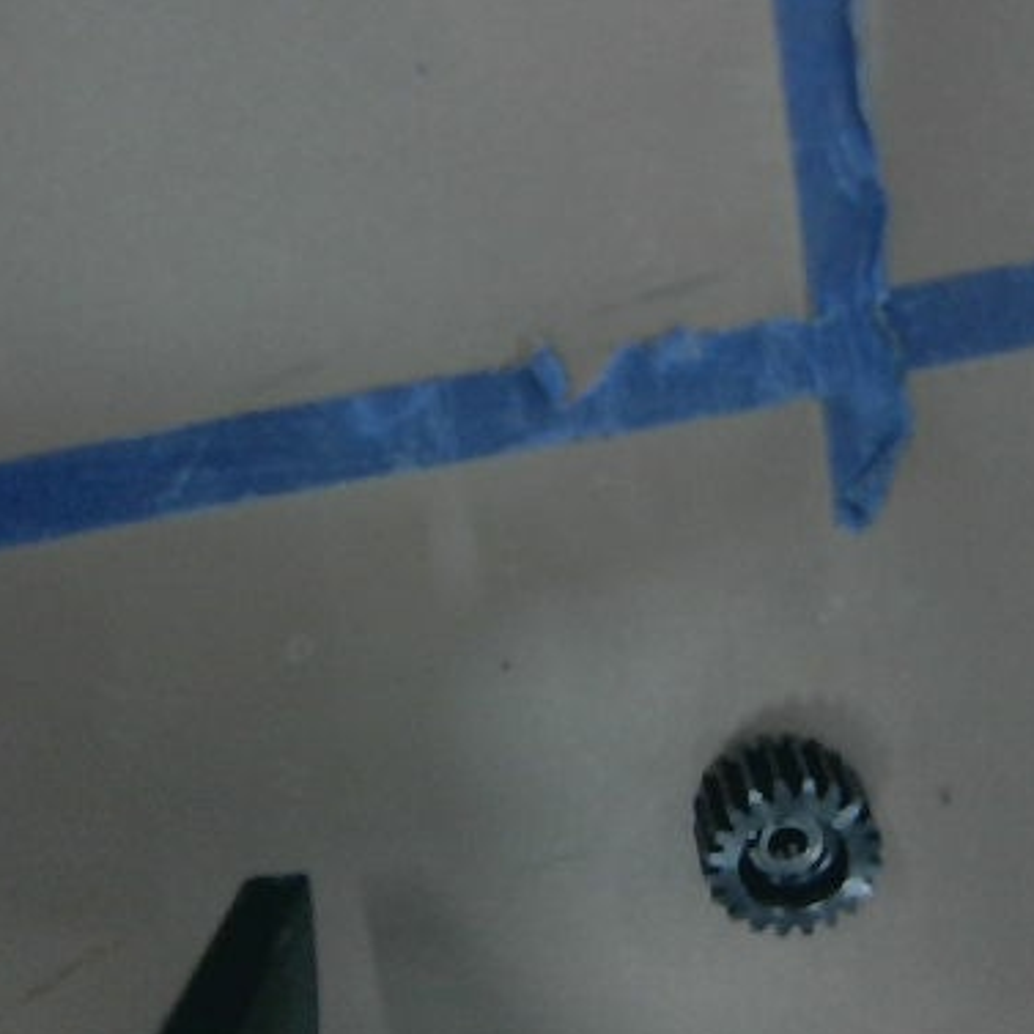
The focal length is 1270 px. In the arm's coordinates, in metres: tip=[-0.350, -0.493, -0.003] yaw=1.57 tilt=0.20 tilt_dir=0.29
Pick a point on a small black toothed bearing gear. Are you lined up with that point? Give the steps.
Small black toothed bearing gear: at (785, 821)
Where the gripper would land: (688, 876)
Error right in the picture ≈ 0.011 m
Error up in the picture ≈ 0.012 m
Picture right, in the arm's axes = (cos(yaw), sin(yaw)) = (cos(1.57), sin(1.57)) = (0.001, 1.000)
Picture up, in the arm's axes = (-sin(yaw), cos(yaw)) = (-1.000, 0.001)
Move = error right × picture right + error up × picture up = 0.011 × (0.001, 1.000) + 0.012 × (-1.000, 0.001) = (-0.012, 0.011) m
Goal = tip + move = (-0.350, -0.493) + (-0.012, 0.011) = (-0.362, -0.482) m
Length of the move = √((-0.012)² + 0.011²) = 0.016 m
Lined up (within 0.02 m)? 0.016 < 0.02, so yes
